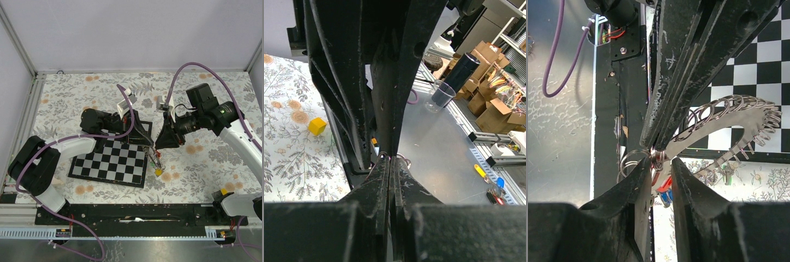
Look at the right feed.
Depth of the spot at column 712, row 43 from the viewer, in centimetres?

about 10.0cm

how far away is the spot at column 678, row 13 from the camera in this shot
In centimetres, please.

about 9.8cm

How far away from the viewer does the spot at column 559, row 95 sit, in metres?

about 0.552m

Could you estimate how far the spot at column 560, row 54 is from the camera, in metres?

about 0.579m

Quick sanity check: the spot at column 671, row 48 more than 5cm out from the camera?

yes

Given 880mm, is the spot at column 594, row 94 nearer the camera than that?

yes

